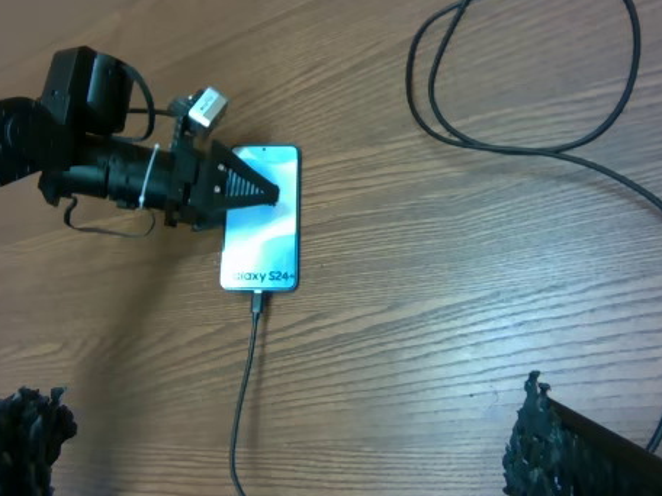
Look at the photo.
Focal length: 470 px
Question: Depth to pixel <349, 460>, please.
Answer: Close to 406 millimetres.

Question: Depth to pixel <60, 305>, please.
Answer: Close to 601 millimetres.

Question: Depth to pixel <282, 260>, please.
Answer: Close to 466 millimetres.

Question: Depth to pixel <642, 361>, please.
Answer: Close to 346 millimetres.

